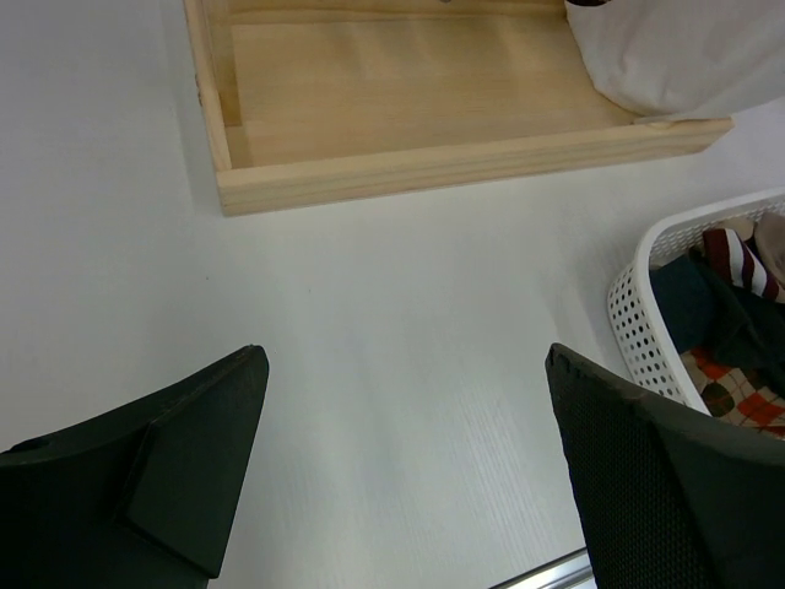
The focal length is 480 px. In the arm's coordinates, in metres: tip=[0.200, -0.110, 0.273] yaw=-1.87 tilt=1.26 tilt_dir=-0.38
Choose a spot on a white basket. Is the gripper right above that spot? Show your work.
White basket: at (650, 355)
Going straight down, the gripper lands at: (334, 437)
Gap right in the image ~ 0.263 m
Gap up in the image ~ 0.067 m
Image right, in the arm's axes = (cos(yaw), sin(yaw)) = (cos(-1.87), sin(-1.87)) = (-0.295, -0.956)
Image up, in the arm's axes = (-sin(yaw), cos(yaw)) = (0.956, -0.295)
Move = gap right * image right + gap up * image up = 0.263 * (-0.295, -0.956) + 0.067 * (0.956, -0.295) = (-0.014, -0.271) m
New position = tip + move = (0.200, -0.110) + (-0.014, -0.271) = (0.186, -0.381) m
Length of the move = sqrt((-0.014)**2 + (-0.271)**2) = 0.271 m
Lined up (within 0.02 m)? 0.271 >= 0.02, so no
